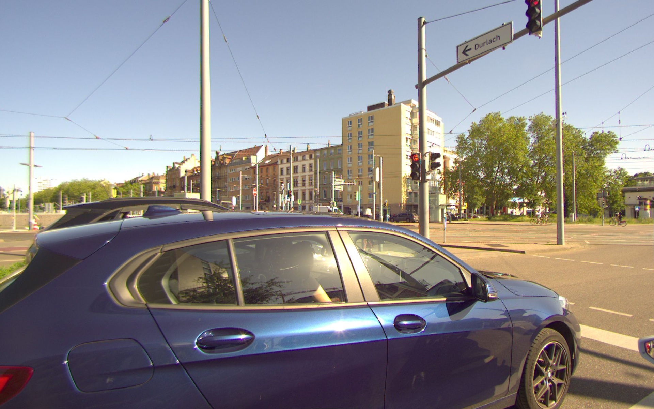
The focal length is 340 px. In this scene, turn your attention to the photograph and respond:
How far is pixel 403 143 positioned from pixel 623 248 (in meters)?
58.2

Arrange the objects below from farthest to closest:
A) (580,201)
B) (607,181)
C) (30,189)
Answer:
(580,201) > (607,181) > (30,189)

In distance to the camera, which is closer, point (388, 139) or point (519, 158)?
point (519, 158)

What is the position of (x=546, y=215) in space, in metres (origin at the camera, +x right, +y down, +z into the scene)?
(33.90, 1.36, 52.36)

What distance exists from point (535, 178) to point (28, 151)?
75841mm

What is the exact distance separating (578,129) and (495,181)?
25.2m

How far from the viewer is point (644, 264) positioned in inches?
363

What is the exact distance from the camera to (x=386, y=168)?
69896 mm

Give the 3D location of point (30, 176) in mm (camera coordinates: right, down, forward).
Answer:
(-22471, -2210, 25187)

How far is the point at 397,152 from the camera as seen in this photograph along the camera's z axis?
68224mm

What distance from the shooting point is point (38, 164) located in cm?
2581

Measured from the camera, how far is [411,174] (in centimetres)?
1036

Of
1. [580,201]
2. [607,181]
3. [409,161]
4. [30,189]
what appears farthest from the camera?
[580,201]

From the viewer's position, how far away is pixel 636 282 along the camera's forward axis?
7080 mm

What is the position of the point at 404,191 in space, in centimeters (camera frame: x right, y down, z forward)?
(1545, -311, 6907)

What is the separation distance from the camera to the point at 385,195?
70.0 meters

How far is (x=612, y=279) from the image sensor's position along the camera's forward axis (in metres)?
7.21

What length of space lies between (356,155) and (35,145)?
190 ft

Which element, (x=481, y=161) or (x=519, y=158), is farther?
(x=481, y=161)

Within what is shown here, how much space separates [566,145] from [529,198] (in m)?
15.6

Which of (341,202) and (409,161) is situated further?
(341,202)

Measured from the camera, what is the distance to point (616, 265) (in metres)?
8.99

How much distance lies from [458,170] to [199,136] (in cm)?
6483
